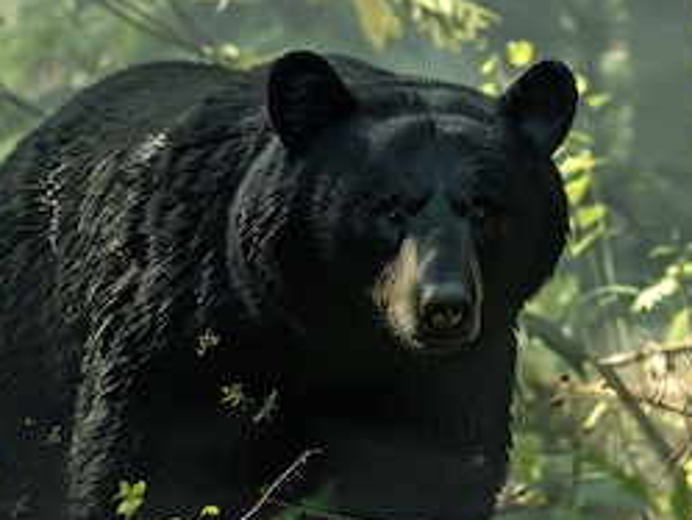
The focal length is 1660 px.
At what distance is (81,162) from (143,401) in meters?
1.37

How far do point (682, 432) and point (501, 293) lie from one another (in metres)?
4.01

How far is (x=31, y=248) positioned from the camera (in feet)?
20.5

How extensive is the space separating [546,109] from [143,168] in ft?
4.53

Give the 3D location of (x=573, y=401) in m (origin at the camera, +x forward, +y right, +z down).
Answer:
(8.26, 1.11, 0.69)

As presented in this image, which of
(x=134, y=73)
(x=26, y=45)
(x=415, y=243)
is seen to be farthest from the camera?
(x=26, y=45)

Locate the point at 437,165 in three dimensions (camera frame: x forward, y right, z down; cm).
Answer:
(486, 26, -28)

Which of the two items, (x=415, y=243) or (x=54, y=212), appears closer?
(x=415, y=243)

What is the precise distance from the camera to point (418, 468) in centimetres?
521

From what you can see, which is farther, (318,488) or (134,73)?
(134,73)

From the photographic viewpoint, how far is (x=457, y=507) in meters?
5.23

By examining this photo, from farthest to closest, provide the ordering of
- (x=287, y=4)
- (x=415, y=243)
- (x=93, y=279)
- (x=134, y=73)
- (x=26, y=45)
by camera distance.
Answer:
1. (x=287, y=4)
2. (x=26, y=45)
3. (x=134, y=73)
4. (x=93, y=279)
5. (x=415, y=243)

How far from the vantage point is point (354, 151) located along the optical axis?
4.97m

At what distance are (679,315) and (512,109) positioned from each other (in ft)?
14.5

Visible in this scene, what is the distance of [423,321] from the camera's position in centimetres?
447

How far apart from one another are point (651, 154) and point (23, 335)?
22450 mm

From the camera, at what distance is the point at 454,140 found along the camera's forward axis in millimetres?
4933

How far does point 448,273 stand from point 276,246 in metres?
0.70

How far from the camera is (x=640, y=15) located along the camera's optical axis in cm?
3028

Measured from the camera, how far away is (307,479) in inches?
206

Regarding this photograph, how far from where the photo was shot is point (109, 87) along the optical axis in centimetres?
671

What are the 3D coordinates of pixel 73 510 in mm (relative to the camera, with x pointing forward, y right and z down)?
(5256, -869, 798)

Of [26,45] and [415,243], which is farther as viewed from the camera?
[26,45]
